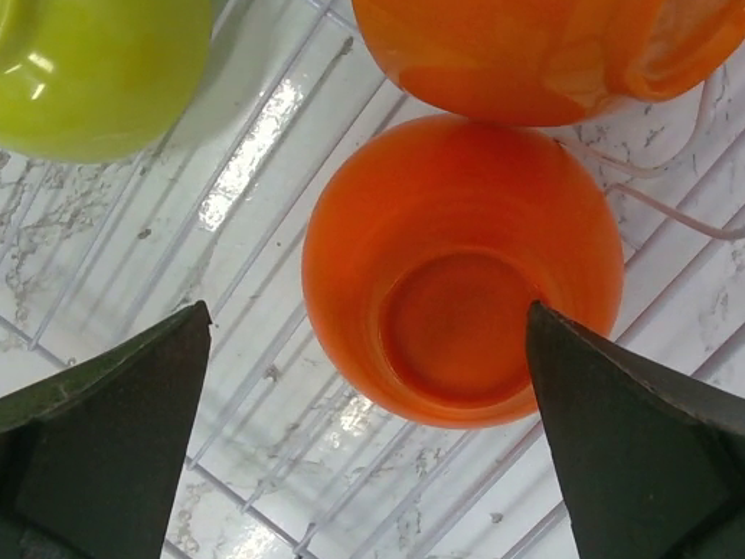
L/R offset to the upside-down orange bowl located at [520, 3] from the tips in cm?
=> 3.0 to the right
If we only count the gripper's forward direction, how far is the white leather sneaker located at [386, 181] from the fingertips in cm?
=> Not visible.
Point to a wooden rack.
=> Can't see any wooden rack.
